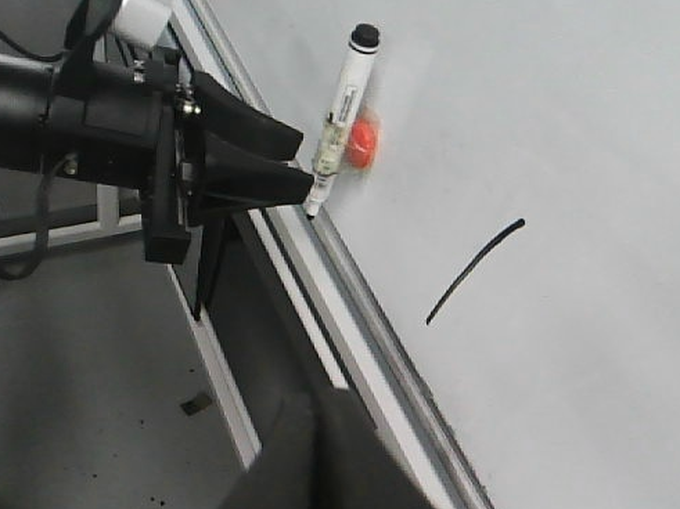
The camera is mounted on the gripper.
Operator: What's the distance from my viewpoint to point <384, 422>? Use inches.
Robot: 17.0
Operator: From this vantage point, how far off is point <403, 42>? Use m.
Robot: 0.334
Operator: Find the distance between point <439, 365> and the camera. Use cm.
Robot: 36.7
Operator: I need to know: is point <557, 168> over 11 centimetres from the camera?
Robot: Yes.
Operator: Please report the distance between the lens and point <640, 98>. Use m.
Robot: 0.227
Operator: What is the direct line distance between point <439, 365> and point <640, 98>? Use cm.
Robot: 18.5
